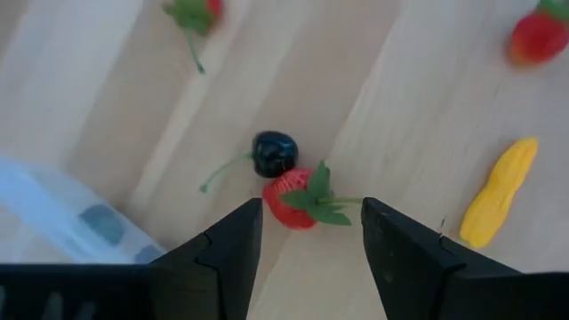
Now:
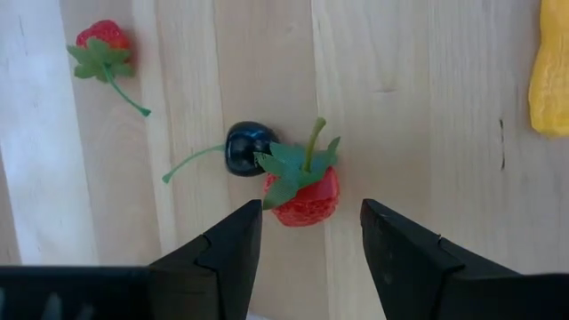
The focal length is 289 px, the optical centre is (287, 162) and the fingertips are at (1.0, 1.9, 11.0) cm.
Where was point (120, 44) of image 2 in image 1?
[212, 7]
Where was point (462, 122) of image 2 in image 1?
[420, 212]
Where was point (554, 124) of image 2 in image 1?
[472, 238]
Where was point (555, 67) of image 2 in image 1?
[486, 204]
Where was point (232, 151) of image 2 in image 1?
[261, 153]
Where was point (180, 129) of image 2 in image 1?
[218, 100]
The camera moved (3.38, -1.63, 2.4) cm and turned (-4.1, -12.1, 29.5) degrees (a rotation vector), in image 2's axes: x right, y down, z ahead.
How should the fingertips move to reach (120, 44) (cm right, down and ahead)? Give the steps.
Same point in image 1: (212, 7)
Lens distortion: small
Without the rotation = (212, 7) rotated by (4.1, 12.1, -29.5) degrees = (201, 32)
Shift in x = 201 - 120 = 81 px
Pixels from centre = 201 - 287 = -86 px
Depth = (focal length × move right - pixels from centre × move ahead) / shift = (289 × 3.38 - (-86) × 2.4) / 81 = (976.82 - (-206.4)) / 81 = 1183.22 / 81 = 14.6 cm
Right of the camera ≈ -8.5 cm
Down from the camera ≈ -6.1 cm
From the fingertips = (right, down, depth) - fingertips = (-8.5, -6.1, 14.6) - (1.0, 1.9, 11.0) = (-9.5, -8.0, 3.6) cm
Would closing now pinch that exact spot? no
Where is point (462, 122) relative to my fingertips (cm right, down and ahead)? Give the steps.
Same point in image 1: (420, 212)
Lens distortion: small
Without the rotation = (420, 212) rotated by (4.1, 12.1, -29.5) degrees = (504, 99)
Shift in x = 504 - 462 = 42 px
Pixels from centre = 504 - 287 = 217 px
Depth = (focal length × move right - pixels from centre × move ahead) / shift = (289 × 3.38 - 217 × 2.4) / 42 = (976.82 - 520.8) / 42 = 456.02 / 42 = 10.9 cm
Right of the camera = (x - centre x) × depth / focal length = (462 - 287) × 10.9 / 289 = 6.6 cm
Down from the camera = (y - centre y) × depth / focal length = (122 - 162) × 10.9 / 289 = -1.5 cm
From the fingertips = (right, down, depth) - fingertips = (6.6, -1.5, 10.9) - (1.0, 1.9, 11.0) = (5.6, -3.4, -0.1) cm
Would closing now pinch that exact spot? no
